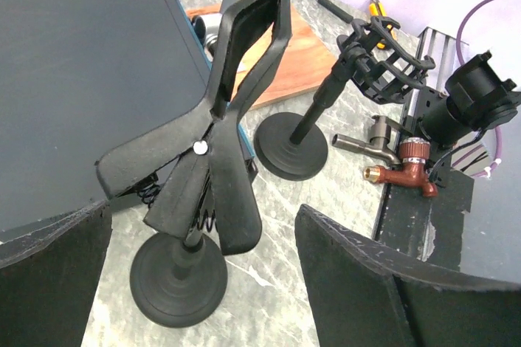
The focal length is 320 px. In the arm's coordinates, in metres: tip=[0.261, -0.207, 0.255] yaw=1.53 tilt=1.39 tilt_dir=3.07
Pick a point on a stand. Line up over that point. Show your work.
Stand: at (178, 271)
Where the gripper would land: (180, 287)
Error right in the picture ≈ -0.003 m
Error up in the picture ≈ 0.015 m
Picture right, in the arm's axes = (cos(yaw), sin(yaw)) = (cos(1.53), sin(1.53)) = (0.041, 0.999)
Picture up, in the arm's axes = (-sin(yaw), cos(yaw)) = (-0.999, 0.041)
Move = error right × picture right + error up × picture up = -0.003 × (0.041, 0.999) + 0.015 × (-0.999, 0.041) = (-0.015, -0.002) m
Goal = tip + move = (0.261, -0.207) + (-0.015, -0.002) = (0.246, -0.209) m
Distance to move = √((-0.015)² + (-0.002)²) = 0.015 m
Lined up already (within 0.02 m)? 0.015 < 0.02, so yes
